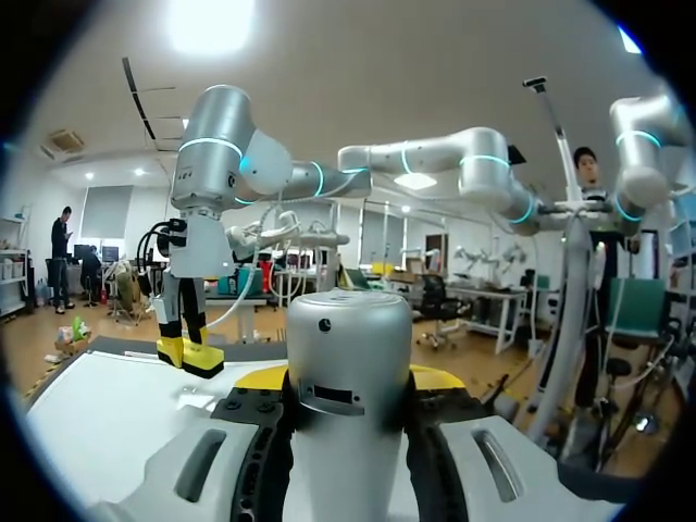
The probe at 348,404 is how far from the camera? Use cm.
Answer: The camera is 7.1 cm from the probe at 348,404.
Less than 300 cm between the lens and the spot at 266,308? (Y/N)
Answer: N
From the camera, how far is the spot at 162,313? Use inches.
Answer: Approximately 8.3 in.
